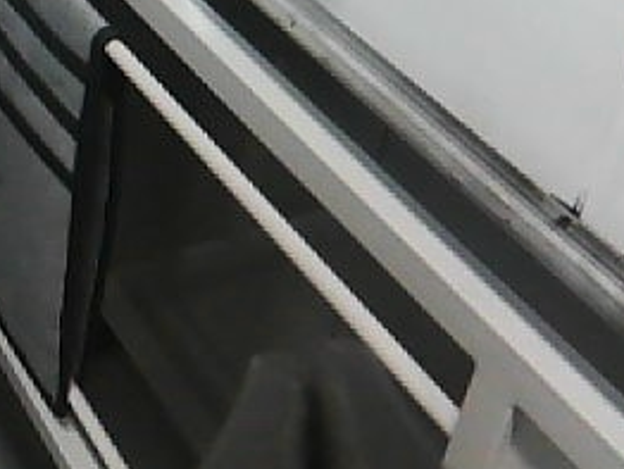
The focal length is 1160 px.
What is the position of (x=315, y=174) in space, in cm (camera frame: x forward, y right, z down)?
(46.3, 0.1, -2.4)

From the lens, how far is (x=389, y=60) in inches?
16.24

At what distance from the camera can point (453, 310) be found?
411 millimetres

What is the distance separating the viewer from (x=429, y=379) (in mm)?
445

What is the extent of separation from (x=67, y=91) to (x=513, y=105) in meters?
0.344

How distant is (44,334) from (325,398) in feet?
2.259

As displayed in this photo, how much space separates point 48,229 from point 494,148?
39.9cm

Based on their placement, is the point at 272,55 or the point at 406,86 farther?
the point at 272,55

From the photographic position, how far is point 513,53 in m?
0.360

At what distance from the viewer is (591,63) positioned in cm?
33.5

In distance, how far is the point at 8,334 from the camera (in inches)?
32.72

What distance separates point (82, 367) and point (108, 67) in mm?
227

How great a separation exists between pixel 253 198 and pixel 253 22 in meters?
0.080

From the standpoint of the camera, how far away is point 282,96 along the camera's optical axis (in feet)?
1.588

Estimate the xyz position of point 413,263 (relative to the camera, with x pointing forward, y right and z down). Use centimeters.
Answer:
(42.4, 3.7, 1.0)

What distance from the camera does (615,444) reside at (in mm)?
363

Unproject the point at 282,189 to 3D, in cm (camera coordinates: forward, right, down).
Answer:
(50.0, -1.3, -1.9)

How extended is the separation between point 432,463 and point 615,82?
258 mm

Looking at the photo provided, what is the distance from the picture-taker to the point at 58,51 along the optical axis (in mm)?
646
